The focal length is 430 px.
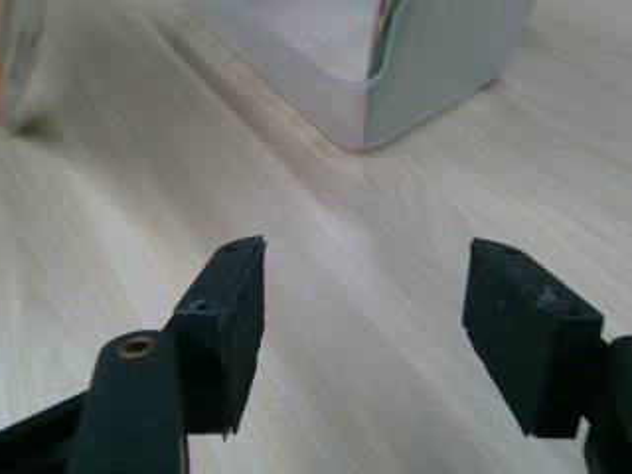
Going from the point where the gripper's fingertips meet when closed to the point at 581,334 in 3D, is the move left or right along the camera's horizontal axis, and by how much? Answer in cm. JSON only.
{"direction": "right", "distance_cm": 3.2}

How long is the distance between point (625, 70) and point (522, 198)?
140mm

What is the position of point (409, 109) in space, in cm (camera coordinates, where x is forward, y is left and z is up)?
(22.8, -5.0, 6.8)

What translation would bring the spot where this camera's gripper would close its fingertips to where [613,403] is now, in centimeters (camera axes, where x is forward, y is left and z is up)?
(-5.0, -3.3, -1.8)

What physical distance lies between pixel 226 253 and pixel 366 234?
4.86 inches

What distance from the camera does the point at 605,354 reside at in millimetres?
67

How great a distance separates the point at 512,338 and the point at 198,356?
0.057 meters

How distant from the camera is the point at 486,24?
0.213 m

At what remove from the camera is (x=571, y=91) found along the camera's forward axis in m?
0.261

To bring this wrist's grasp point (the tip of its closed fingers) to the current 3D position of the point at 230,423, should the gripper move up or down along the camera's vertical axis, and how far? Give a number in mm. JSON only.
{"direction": "down", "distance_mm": 26}

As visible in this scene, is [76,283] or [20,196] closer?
[76,283]

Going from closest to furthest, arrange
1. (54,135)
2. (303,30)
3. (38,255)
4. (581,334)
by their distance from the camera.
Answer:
(581,334)
(38,255)
(54,135)
(303,30)

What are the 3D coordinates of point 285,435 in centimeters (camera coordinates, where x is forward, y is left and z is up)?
(15.9, 1.1, -7.4)

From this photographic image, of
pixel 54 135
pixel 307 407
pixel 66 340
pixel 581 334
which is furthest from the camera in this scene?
pixel 54 135

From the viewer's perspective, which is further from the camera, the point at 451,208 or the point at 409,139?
the point at 409,139

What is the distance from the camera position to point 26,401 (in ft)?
0.562

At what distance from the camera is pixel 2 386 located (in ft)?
0.575

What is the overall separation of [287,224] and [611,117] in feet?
0.656

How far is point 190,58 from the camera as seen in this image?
298mm

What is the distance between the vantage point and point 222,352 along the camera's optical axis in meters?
0.071

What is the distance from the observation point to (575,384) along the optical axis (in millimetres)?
70

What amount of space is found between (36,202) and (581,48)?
351 mm

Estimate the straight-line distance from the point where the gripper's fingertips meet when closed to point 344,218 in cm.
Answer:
10.3

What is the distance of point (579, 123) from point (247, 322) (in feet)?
0.802

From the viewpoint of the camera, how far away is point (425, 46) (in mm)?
194

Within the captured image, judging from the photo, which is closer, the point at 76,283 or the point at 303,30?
the point at 76,283

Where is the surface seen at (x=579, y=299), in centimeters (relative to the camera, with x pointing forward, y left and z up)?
(7.2, -4.5, -1.1)
